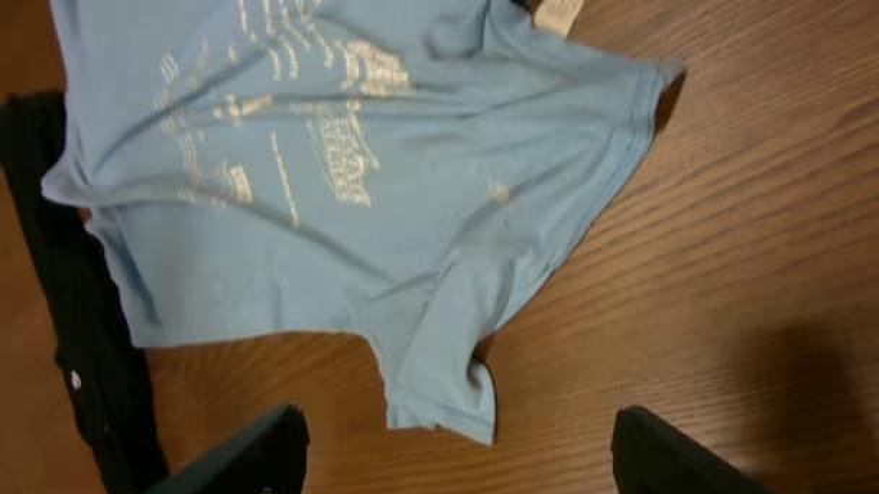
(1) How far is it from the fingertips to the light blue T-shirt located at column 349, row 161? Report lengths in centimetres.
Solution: Approximately 33.3 centimetres
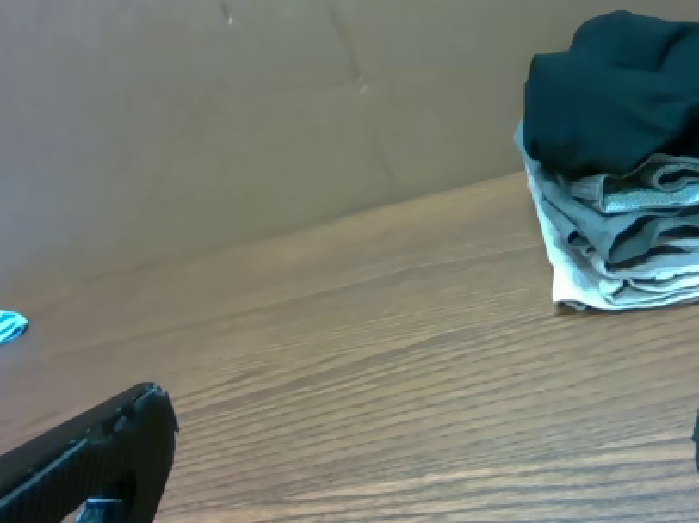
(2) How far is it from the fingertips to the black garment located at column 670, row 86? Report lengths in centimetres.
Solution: Approximately 31.9 centimetres
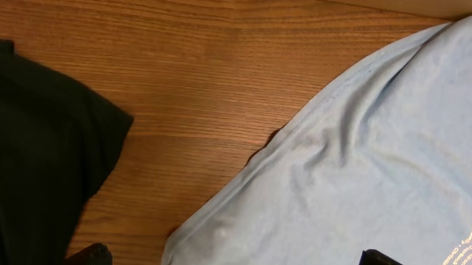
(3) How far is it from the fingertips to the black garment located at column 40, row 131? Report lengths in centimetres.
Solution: Approximately 26.6 centimetres
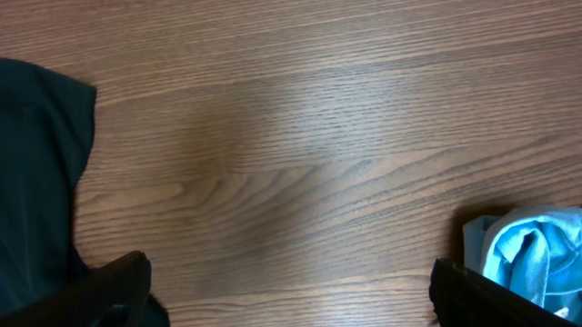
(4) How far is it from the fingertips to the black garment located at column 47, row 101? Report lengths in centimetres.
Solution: Approximately 30.0 centimetres
